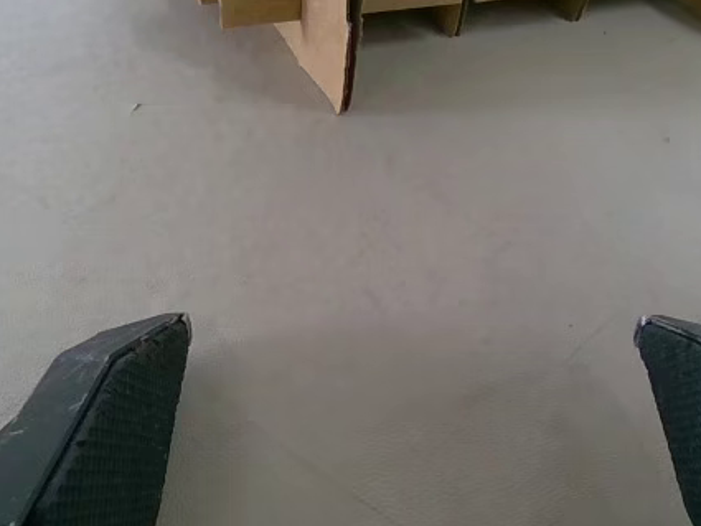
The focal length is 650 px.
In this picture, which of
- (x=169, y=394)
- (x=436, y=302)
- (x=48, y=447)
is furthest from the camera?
(x=436, y=302)

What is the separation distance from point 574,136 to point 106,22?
122 mm

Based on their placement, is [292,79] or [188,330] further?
[292,79]

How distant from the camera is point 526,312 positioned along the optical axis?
115 mm

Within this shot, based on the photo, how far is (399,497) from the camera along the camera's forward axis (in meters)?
0.091

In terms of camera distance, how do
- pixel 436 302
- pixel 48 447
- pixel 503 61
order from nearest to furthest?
pixel 48 447 → pixel 436 302 → pixel 503 61

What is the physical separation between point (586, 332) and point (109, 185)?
0.309ft

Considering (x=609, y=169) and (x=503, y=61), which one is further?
(x=503, y=61)

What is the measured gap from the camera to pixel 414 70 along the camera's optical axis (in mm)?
167

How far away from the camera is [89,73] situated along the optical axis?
154 millimetres

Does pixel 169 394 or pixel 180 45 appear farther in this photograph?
pixel 180 45

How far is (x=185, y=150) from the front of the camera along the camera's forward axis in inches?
5.41

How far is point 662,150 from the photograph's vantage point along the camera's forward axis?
0.152 metres

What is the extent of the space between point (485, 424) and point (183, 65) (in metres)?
0.113

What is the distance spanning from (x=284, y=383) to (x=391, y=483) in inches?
0.90

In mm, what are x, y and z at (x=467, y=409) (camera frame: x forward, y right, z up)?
(102, 18, -23)

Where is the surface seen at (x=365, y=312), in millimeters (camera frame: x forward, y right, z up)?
(113, 3, -9)

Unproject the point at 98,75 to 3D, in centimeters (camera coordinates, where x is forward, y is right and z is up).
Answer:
(15.4, -5.9, 4.4)

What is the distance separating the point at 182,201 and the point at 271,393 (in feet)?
0.152

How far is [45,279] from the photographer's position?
110 millimetres

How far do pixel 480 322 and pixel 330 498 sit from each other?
0.041m

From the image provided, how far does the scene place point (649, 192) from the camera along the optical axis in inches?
5.51

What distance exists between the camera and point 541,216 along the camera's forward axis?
13.1 cm
